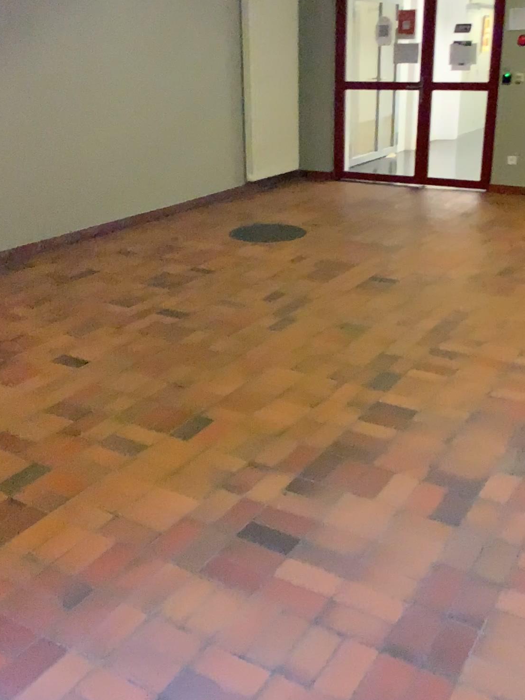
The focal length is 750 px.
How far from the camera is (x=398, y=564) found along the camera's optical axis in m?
2.34

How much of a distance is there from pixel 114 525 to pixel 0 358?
5.60 ft

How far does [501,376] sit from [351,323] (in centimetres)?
98

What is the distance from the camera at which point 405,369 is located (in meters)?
3.69

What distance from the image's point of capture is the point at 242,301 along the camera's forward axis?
4.66m

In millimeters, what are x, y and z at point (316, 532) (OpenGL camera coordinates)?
(178, -595, -2503)

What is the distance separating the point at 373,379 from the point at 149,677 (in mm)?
1943

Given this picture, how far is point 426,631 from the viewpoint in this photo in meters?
2.07

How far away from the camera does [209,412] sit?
10.9 feet

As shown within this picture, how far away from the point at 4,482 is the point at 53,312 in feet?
6.24

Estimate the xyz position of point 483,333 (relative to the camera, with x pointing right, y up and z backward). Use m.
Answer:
(1.21, 0.09, -4.09)

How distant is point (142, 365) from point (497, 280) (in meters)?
2.49

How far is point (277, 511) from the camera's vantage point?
8.59 feet

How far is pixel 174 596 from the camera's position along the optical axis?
7.32 feet

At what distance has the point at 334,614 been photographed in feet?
7.04

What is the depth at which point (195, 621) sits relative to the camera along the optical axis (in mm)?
2135

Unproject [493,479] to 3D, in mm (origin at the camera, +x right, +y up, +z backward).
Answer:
(848, -472, -2770)
